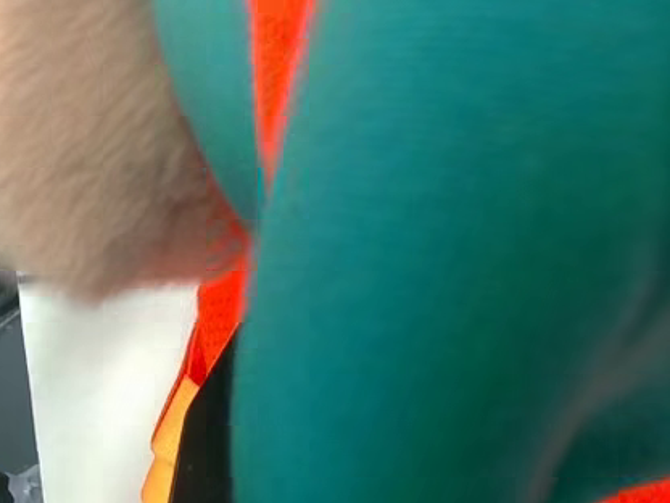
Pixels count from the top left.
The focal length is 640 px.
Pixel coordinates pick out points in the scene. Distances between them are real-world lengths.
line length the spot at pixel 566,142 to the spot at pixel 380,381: 2.5 centimeters
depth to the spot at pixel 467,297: 5.4 centimeters
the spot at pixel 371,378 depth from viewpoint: 5.3 centimeters
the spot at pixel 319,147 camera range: 5.7 centimeters
